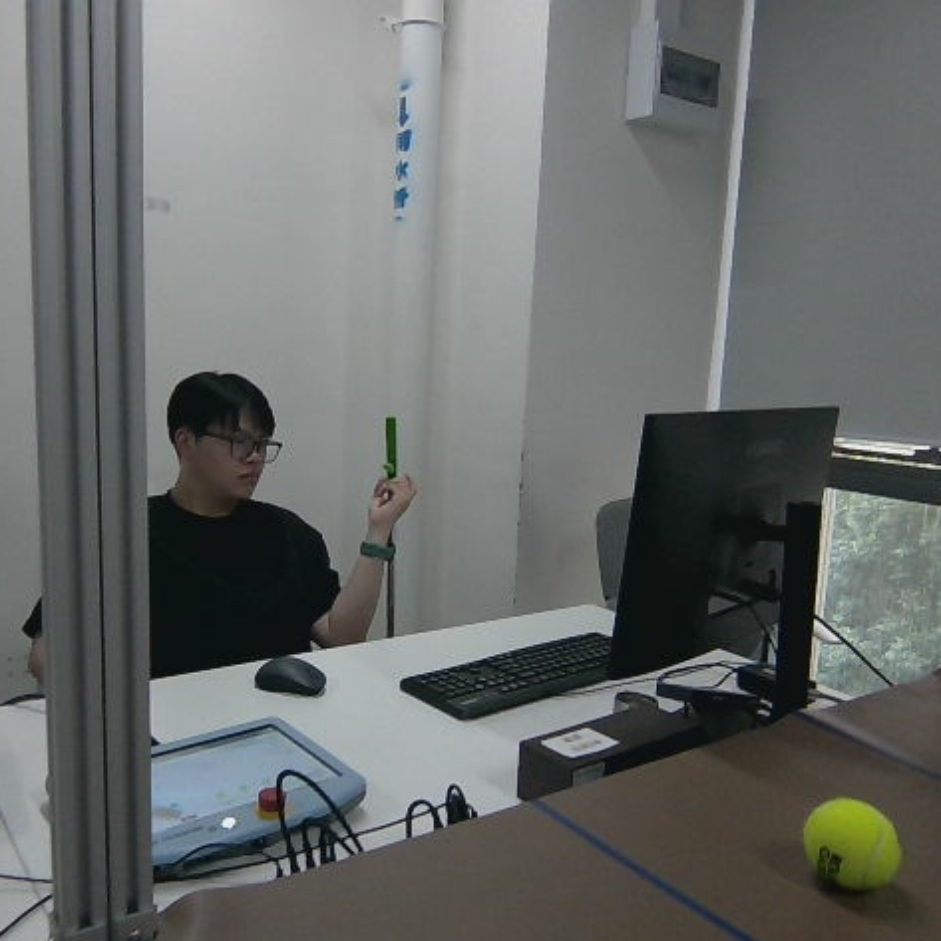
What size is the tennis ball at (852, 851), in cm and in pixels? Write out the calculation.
Physical span ≈ 6.8 cm
Endpoints: (852, 798), (852, 890)
Span in the image = 890 − 798 = 92 px
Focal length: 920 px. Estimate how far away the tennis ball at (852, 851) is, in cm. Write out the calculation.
Depth = focal length × physical span / span in the image = 920 × 6.8 / 92 = 68.0 cm
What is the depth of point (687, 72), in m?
2.594
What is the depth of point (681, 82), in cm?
258.7
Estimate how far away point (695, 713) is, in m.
1.203
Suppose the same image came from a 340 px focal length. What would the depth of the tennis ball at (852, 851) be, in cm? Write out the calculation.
Depth = focal length × physical span / span in the image = 340 × 6.8 / 92 = 25.1 cm
